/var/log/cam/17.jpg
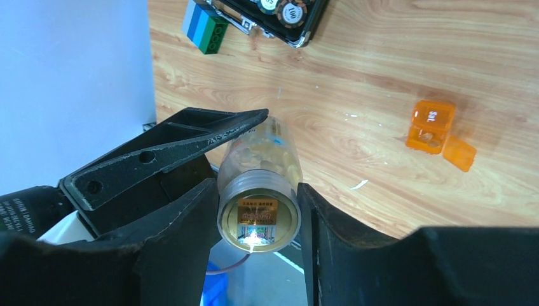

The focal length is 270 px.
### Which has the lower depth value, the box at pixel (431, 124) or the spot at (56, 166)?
box at pixel (431, 124)

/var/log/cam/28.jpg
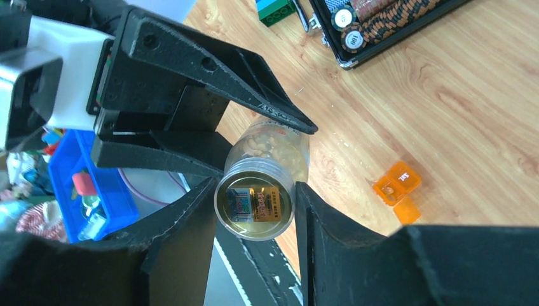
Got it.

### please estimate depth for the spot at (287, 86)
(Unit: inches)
20.3

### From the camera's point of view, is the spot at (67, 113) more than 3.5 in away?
yes

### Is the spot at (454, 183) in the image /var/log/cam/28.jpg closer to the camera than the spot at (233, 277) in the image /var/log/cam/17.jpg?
yes

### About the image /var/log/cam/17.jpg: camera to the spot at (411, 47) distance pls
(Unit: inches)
12.6

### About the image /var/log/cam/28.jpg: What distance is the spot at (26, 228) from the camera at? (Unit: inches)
48.1

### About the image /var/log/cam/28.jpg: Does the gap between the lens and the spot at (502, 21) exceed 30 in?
no

